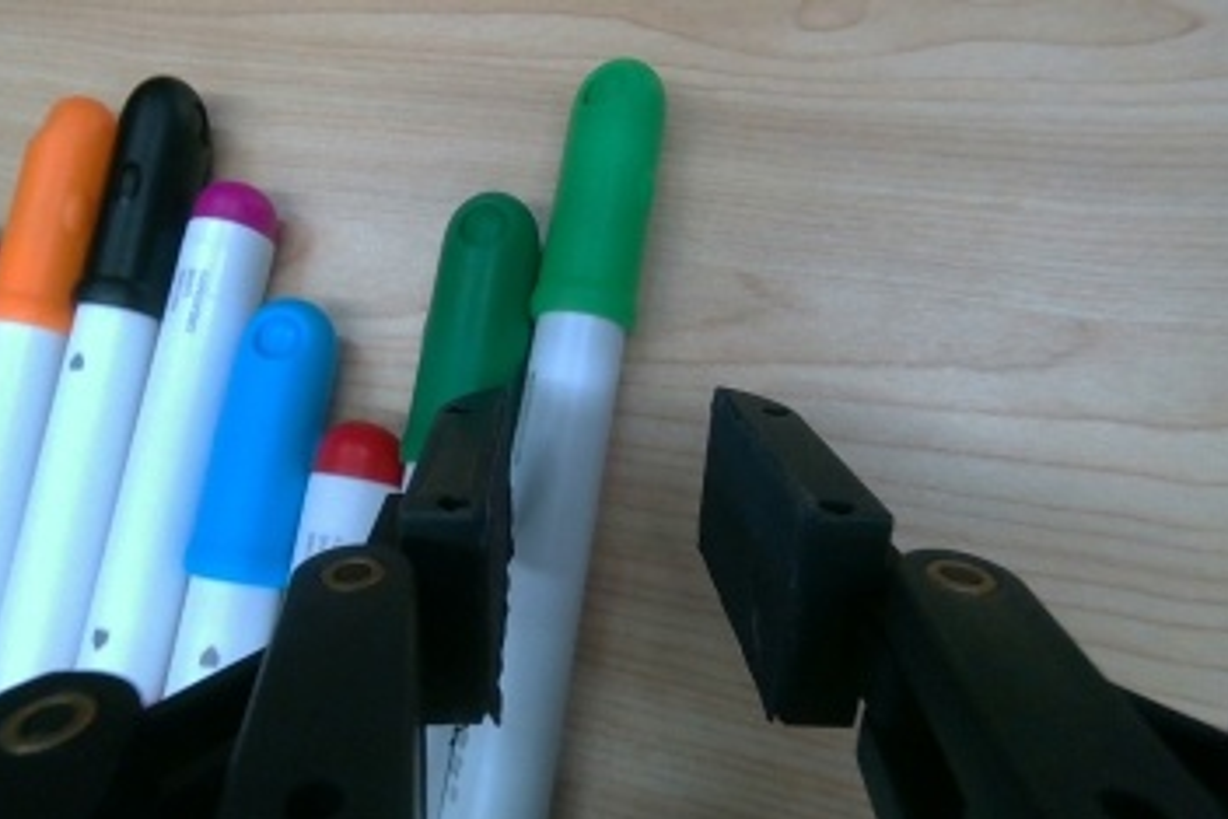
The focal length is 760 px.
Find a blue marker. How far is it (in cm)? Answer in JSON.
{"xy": [274, 411], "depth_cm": 12.2}
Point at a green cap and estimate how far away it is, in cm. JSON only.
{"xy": [610, 166], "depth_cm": 12.1}
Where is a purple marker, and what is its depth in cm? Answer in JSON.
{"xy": [222, 271], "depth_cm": 13.1}
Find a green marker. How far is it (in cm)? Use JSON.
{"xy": [502, 768], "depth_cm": 10.6}
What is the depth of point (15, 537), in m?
0.129
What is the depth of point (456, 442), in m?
0.085
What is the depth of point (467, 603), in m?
0.073
